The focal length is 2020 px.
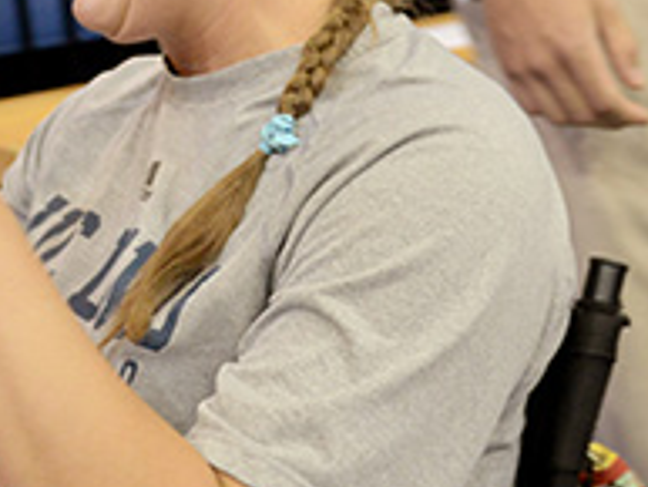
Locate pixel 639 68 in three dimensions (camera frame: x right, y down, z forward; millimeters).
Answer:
(250, -142, 1722)

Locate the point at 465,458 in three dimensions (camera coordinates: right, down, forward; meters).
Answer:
(0.07, 0.11, 1.10)

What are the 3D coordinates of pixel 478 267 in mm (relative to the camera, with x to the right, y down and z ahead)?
(78, 12, 1096)

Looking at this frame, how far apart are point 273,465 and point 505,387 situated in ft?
0.52

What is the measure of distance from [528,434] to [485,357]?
6.4 inches

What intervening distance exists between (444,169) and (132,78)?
34cm

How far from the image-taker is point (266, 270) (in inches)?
45.3

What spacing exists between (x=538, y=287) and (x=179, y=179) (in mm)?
241

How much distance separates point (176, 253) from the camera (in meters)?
1.18

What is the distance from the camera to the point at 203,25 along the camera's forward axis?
1.26 m

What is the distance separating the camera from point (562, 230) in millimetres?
1178

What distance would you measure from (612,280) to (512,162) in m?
0.15

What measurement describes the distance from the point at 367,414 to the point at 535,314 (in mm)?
139

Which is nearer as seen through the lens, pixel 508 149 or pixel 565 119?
pixel 508 149

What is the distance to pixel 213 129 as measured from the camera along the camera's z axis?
4.09 feet

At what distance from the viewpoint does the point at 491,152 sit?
114 centimetres

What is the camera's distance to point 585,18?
170 cm

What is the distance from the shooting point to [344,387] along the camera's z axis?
1.04 metres

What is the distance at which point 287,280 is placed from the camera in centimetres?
111

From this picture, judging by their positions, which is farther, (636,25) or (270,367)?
(636,25)
